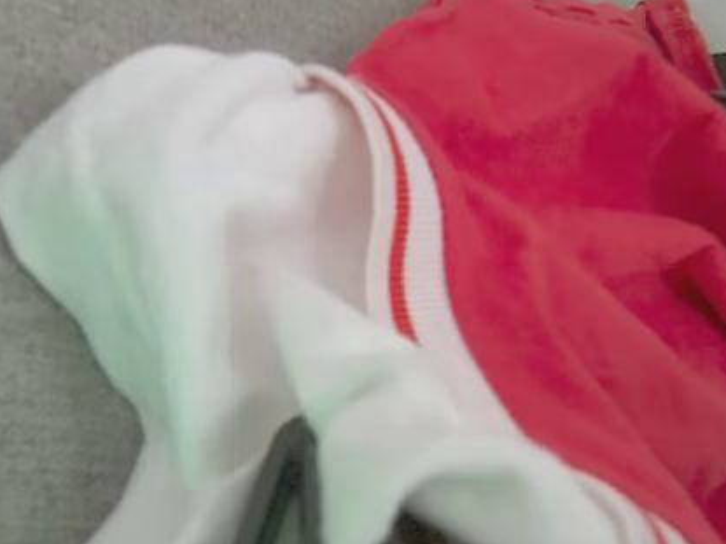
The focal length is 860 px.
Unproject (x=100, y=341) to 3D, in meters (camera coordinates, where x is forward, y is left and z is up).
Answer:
(0.112, 0.034, -0.009)

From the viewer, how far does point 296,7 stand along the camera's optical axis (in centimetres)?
17.2

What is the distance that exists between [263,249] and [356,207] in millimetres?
19

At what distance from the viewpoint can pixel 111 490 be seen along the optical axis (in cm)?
10.8

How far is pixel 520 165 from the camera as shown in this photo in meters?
0.186

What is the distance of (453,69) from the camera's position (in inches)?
7.05

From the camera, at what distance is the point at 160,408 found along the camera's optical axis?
0.108m

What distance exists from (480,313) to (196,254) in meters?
0.051

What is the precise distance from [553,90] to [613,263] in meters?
0.041

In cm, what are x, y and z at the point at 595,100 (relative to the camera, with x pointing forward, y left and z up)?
(20.3, -5.4, 4.0)

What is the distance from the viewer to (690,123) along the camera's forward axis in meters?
0.220

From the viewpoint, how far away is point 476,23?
19.3 centimetres

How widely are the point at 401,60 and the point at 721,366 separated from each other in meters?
0.113

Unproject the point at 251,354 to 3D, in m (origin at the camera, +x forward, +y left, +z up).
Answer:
(0.103, 0.013, -0.010)

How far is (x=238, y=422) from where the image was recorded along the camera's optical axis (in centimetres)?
10.0

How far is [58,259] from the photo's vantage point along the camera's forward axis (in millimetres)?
110
